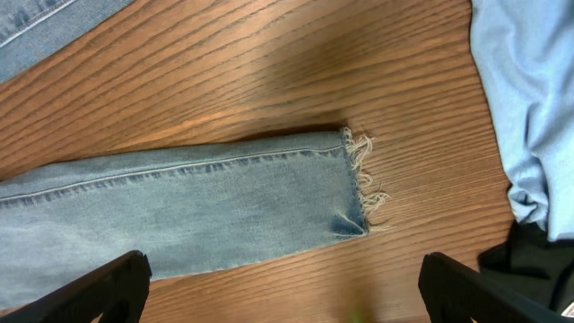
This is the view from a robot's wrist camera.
For this image, determine the depth of point [419, 237].
1) 29.8 cm
2) 49.7 cm
1) 29.8 cm

What's the distance from my viewpoint to point [361, 83]?
1) 38.3 cm
2) 13.7 cm
3) 64.1 cm
4) 22.9 cm
4) 22.9 cm

depth check: point [300, 21] beyond point [291, 234]?
1) Yes
2) No
2) No

